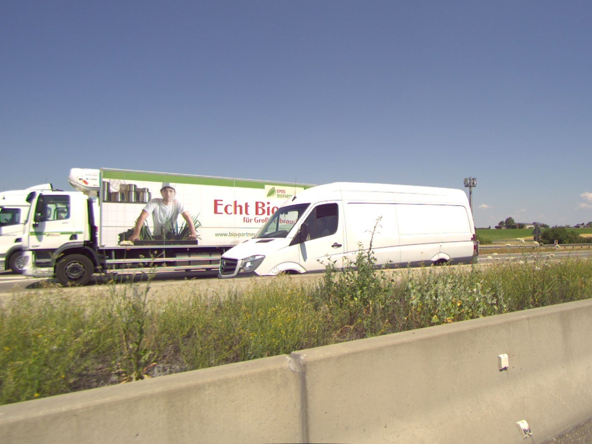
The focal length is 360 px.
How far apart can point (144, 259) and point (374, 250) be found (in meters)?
6.34

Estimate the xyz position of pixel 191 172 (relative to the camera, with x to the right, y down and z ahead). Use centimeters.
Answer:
(-376, -171, 1334)

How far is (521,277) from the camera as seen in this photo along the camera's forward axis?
5.07 meters

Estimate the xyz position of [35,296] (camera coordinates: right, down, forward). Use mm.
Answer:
(-6199, 1725, 8917)

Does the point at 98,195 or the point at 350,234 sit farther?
the point at 98,195

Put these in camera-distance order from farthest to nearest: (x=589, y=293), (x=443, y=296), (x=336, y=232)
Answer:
(x=336, y=232), (x=589, y=293), (x=443, y=296)

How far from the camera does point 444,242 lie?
363 inches

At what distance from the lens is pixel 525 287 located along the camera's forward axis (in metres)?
4.33

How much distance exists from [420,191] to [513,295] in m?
5.11

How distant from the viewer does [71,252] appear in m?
11.7

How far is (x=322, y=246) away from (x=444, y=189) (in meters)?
4.22

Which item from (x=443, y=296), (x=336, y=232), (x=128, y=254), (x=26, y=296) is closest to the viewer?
(x=443, y=296)

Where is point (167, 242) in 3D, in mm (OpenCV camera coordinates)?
(-4453, 688, 12811)

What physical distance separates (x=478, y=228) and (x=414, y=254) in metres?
2.67

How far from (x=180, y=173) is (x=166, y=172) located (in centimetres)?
46

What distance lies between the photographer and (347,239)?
306 inches

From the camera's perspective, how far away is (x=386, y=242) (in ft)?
27.1

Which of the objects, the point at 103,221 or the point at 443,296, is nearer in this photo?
the point at 443,296

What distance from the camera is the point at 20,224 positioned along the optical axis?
16.6 meters

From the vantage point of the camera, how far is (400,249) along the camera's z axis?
8422 mm

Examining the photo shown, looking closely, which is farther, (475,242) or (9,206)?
(9,206)

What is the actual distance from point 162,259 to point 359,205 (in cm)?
819

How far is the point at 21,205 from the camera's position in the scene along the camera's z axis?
658 inches
